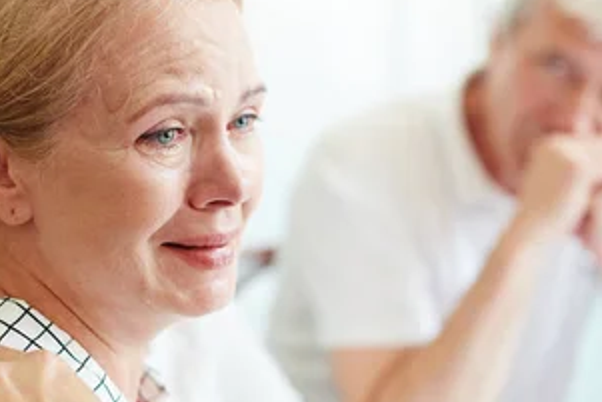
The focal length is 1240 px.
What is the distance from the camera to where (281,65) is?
2763 millimetres

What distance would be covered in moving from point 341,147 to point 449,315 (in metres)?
0.31

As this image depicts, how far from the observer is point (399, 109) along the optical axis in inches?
77.0

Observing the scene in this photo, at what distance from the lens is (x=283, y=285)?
195 cm

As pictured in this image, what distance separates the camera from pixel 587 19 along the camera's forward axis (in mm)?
1730

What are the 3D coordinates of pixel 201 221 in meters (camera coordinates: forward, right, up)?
(1.00, -0.08, -0.02)

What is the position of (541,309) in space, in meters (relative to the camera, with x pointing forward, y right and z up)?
(1.98, 0.39, -0.17)

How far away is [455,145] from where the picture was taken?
1.90 m

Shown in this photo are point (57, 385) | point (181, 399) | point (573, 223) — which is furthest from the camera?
point (573, 223)

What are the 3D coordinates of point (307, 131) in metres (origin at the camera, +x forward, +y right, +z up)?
(2.80, 0.01, 0.16)

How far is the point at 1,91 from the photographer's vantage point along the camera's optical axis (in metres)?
0.94

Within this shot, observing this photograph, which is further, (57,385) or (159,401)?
(159,401)

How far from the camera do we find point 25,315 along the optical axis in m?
0.96

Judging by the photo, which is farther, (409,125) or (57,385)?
(409,125)

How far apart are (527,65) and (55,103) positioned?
1000 millimetres

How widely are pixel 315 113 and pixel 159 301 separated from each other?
5.99ft

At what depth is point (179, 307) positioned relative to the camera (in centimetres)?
101

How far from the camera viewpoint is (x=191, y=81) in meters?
0.96

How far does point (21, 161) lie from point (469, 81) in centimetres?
114

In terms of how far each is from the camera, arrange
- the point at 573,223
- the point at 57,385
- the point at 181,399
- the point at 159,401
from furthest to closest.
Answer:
1. the point at 573,223
2. the point at 181,399
3. the point at 159,401
4. the point at 57,385

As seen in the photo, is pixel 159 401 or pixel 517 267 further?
pixel 517 267

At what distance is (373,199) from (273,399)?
1.25 ft

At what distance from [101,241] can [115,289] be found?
0.04 metres
